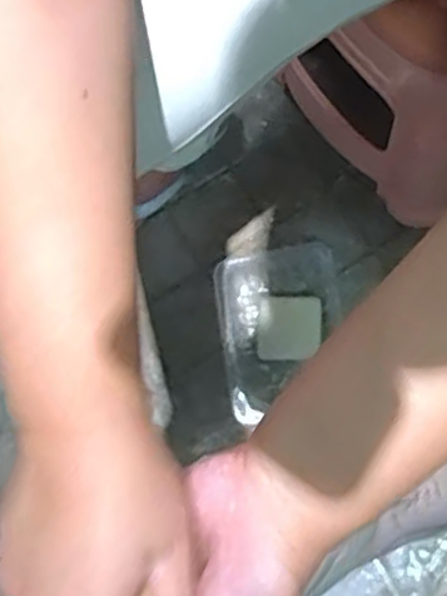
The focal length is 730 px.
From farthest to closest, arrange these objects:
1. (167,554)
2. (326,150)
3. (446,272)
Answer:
1. (326,150)
2. (167,554)
3. (446,272)

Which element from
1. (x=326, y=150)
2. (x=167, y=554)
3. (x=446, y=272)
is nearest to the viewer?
(x=446, y=272)

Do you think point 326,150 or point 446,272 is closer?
point 446,272

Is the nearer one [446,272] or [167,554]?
[446,272]

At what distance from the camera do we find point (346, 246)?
0.886m

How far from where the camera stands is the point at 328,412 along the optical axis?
13.40 inches

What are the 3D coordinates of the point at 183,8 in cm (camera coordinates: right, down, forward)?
(-2.4, -16.5, 40.1)

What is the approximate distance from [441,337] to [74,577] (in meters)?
0.184

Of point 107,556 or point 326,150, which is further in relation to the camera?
point 326,150

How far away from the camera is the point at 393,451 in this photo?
334 millimetres

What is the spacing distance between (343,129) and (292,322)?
23.4 centimetres

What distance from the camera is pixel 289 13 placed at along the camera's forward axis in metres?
0.439

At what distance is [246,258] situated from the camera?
0.883m

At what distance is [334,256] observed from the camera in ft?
2.901

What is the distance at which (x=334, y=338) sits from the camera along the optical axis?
0.357m

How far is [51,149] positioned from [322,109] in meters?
0.503

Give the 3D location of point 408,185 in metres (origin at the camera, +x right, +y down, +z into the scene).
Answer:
(0.206, -0.123, 0.781)

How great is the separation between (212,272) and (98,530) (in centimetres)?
55.4

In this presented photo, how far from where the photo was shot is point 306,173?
912mm

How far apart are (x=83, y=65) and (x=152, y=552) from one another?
21.3 cm

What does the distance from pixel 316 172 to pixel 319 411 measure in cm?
60.9

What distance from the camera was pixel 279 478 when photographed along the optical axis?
0.364 m

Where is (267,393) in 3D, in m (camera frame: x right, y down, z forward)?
(0.056, 0.106, 0.887)
